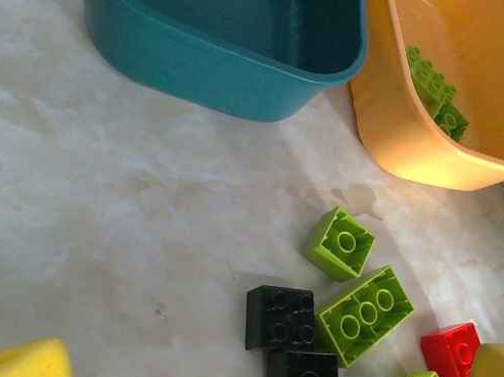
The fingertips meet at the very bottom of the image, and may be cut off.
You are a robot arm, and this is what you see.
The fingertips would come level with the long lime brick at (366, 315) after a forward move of 11.7 centimetres.
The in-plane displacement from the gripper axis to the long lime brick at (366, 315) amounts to 5.6 centimetres to the right and 8.4 centimetres down.
